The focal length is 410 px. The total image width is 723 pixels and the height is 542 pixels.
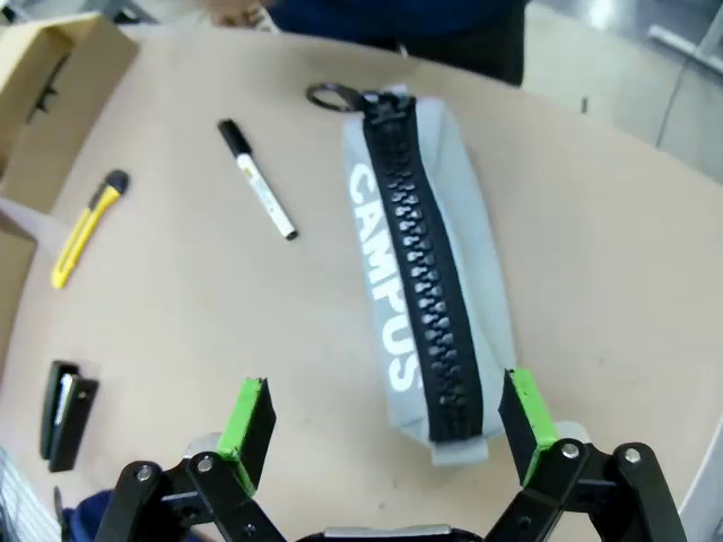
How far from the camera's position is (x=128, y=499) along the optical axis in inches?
2.99

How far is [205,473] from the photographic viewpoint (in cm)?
8.9

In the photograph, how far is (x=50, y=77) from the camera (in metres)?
0.444

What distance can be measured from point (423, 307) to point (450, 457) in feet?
0.270

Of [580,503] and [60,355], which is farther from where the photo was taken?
[60,355]

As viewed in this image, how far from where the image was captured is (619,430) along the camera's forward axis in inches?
9.13

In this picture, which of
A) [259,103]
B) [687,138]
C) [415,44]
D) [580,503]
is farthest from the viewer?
[687,138]

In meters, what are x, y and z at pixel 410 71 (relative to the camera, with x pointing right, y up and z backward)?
(0.042, 0.177, -0.320)

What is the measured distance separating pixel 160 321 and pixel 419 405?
233 millimetres

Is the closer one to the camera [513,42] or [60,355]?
[60,355]

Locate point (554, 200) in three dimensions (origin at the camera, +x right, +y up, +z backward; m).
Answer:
(0.140, 0.057, -0.273)

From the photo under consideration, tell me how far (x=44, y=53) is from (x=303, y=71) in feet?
1.489

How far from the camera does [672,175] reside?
0.829 ft

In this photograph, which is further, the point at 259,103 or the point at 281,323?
the point at 259,103

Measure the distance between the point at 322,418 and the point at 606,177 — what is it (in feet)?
0.905

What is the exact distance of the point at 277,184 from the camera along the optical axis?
0.327 m

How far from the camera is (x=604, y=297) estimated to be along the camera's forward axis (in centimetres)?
25.3

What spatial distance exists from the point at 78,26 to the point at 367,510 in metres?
0.633

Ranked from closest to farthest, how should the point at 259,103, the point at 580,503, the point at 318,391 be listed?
the point at 580,503
the point at 318,391
the point at 259,103

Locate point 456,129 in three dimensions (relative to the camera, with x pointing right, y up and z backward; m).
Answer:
(0.060, 0.094, -0.242)

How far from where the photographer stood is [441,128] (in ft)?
0.739

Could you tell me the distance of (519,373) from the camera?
0.125 metres

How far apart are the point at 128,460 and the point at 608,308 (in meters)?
0.420
